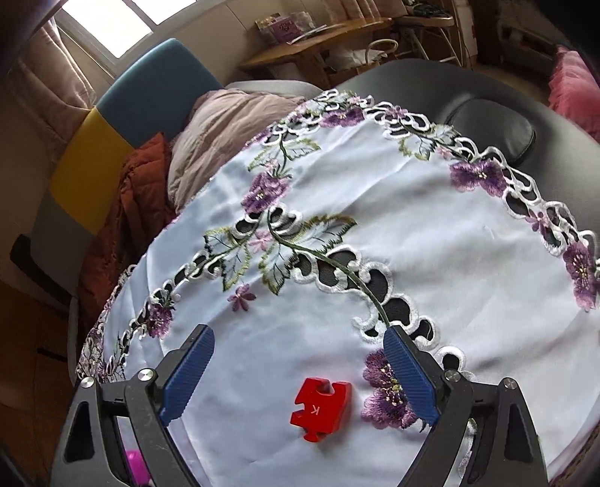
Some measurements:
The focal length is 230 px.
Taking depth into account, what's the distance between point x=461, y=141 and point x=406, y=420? approximately 25.5 centimetres
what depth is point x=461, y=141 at approximately 17.0 centimetres
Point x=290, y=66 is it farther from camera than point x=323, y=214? yes
